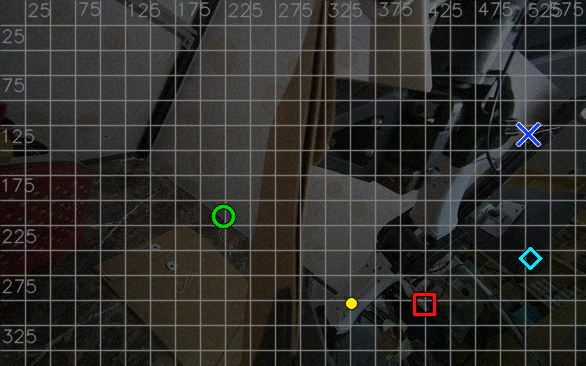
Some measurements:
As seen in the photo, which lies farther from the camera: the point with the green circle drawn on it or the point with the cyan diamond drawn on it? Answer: the point with the green circle drawn on it
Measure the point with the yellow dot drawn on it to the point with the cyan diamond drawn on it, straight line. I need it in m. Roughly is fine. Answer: 0.48 m
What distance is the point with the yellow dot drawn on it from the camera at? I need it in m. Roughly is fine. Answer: 0.45 m
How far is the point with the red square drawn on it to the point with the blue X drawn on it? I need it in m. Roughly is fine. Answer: 1.02 m
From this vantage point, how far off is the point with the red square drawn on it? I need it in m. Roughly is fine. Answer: 1.22 m
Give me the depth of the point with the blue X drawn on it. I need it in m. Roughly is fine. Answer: 0.62 m
